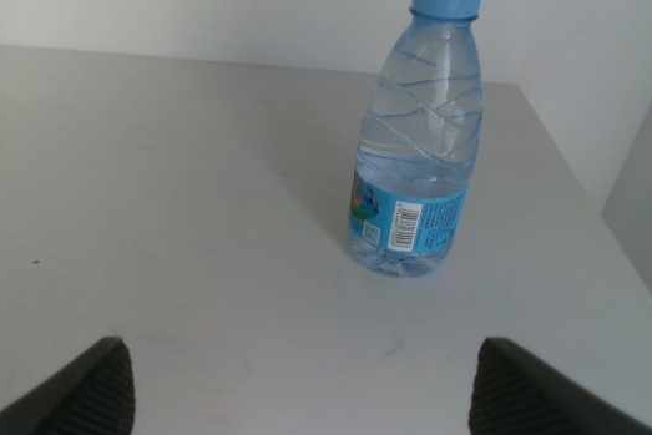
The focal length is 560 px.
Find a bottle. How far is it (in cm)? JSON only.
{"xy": [421, 120], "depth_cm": 27.7}
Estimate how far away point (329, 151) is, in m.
0.473
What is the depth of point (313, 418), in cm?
26.0
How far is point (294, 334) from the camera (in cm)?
30.2
